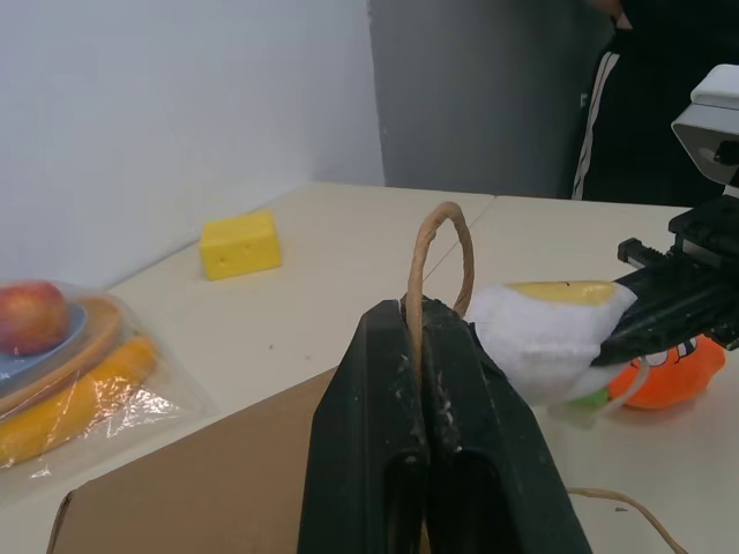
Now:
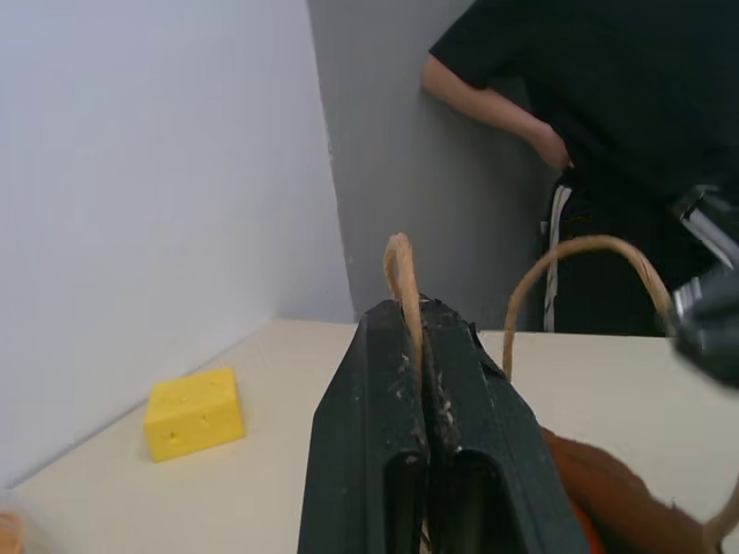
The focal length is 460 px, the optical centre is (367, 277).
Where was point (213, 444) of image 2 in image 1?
[255, 271]
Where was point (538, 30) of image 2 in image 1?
out of view
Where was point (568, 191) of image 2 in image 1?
[616, 57]
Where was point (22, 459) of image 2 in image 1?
[103, 272]
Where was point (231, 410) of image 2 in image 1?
[270, 242]
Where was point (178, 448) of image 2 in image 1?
[226, 271]
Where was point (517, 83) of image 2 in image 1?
out of view
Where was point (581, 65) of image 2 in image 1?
out of view
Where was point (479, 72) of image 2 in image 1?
out of view
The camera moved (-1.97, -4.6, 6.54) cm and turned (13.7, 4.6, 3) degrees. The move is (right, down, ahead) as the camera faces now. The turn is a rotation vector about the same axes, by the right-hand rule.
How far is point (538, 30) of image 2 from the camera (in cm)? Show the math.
In image 1: out of view, so can't triangulate
Depth by eye: about 82.5 cm
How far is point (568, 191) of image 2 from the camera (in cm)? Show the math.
In image 1: (616, 57)
Lens distortion: small
Corrected for the turn = (616, 57) rotated by (-13.7, -4.6, -3) degrees = (545, 176)
Parallax in x = 545 - 568 = -23 px
Pixels from centre = 545 - 367 = 178 px
Depth = (focal length * move right - pixels from centre * move ahead) / parallax = (460 * (-1.97) - 178 * 6.54) / (-23) = (-906.2 - 1164.12) / (-23) = -2070.32 / (-23) = 90.0 cm
